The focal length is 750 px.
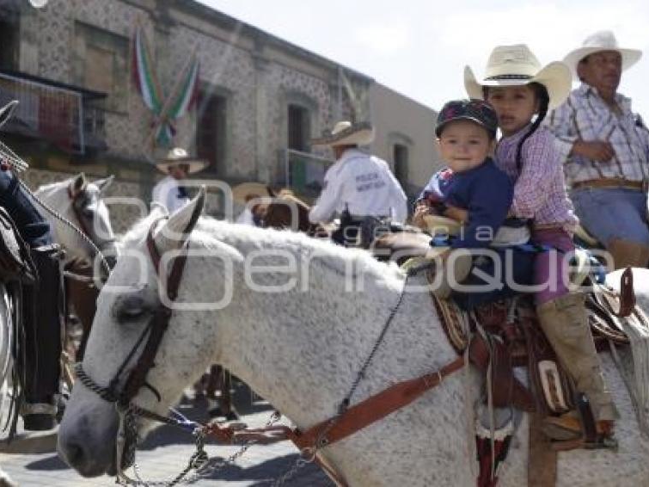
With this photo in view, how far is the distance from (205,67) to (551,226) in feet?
67.3

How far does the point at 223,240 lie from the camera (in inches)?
107

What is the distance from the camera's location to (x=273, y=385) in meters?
2.65

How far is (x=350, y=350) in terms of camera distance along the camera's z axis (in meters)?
2.68

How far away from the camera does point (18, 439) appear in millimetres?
5421

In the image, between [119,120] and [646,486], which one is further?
[119,120]

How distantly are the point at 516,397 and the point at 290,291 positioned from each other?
91 centimetres

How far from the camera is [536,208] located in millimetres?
2954

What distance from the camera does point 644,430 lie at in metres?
2.87

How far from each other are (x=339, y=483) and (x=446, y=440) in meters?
0.42

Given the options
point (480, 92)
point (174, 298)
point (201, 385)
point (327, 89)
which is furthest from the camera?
point (327, 89)

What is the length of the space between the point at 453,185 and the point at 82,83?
1765 cm

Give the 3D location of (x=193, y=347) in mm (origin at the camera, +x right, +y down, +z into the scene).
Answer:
(-445, 353, 2572)

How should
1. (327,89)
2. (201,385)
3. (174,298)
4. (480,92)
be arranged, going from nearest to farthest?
(174,298) < (480,92) < (201,385) < (327,89)

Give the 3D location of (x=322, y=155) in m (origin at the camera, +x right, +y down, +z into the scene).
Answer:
(-0.06, -3.21, 27.43)

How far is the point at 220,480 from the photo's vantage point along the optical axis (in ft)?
18.8

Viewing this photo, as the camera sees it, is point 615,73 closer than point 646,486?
No

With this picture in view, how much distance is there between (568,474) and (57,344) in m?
2.37

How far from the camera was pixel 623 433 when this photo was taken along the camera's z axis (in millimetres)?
2838

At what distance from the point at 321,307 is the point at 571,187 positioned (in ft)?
10.3

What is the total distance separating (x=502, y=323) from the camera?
2.88m

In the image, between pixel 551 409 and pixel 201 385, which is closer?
pixel 551 409

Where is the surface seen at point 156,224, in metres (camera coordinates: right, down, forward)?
(-0.60, -0.07, 2.69)
